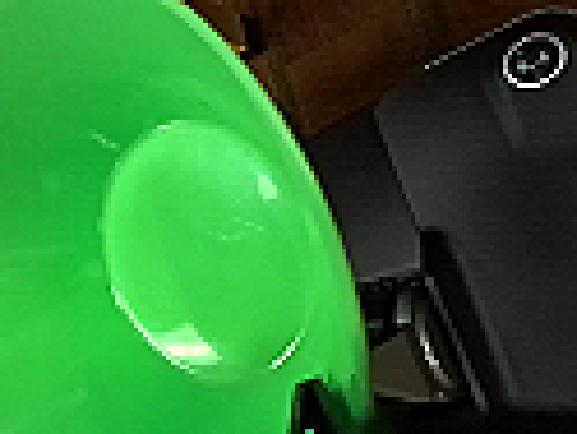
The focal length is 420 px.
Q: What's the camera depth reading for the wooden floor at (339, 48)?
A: 840 millimeters.
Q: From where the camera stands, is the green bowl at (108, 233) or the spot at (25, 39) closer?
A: The spot at (25, 39).
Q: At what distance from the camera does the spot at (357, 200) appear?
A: 588 millimeters.
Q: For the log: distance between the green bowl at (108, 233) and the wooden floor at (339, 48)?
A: 760 millimeters.
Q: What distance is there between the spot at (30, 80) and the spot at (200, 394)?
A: 139 millimeters.
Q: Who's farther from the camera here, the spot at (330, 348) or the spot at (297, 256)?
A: The spot at (297, 256).
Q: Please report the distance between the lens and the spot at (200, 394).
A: 175 millimeters.
